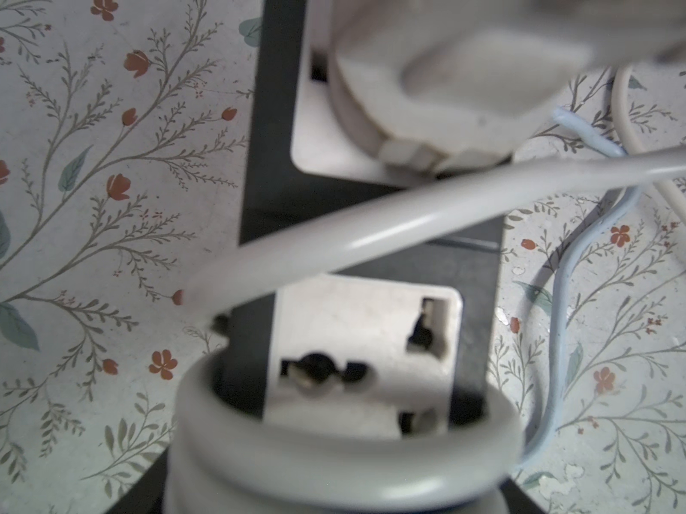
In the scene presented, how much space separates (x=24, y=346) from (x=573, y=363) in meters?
0.33

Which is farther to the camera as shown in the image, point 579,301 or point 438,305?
point 579,301

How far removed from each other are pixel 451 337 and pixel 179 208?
0.17 m

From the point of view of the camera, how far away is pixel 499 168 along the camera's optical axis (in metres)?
0.06

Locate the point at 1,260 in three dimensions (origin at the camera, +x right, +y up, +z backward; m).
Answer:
(-0.202, -0.002, -0.160)

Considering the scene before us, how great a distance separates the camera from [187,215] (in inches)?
6.59

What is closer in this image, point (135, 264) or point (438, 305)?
point (438, 305)

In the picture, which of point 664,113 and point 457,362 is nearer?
point 457,362

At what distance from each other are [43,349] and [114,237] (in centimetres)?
7.4

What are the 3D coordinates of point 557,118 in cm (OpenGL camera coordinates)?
(13.2, 8.0, -18.3)

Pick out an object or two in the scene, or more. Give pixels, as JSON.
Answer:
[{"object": "pale blue cord", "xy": [560, 339]}]

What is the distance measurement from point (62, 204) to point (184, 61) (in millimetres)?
109

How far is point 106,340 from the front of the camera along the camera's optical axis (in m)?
0.16

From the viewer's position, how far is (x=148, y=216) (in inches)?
6.54

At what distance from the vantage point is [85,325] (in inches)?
6.41

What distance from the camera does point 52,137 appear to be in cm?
16.3

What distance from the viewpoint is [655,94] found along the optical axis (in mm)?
187

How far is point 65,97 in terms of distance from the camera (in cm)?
16.4
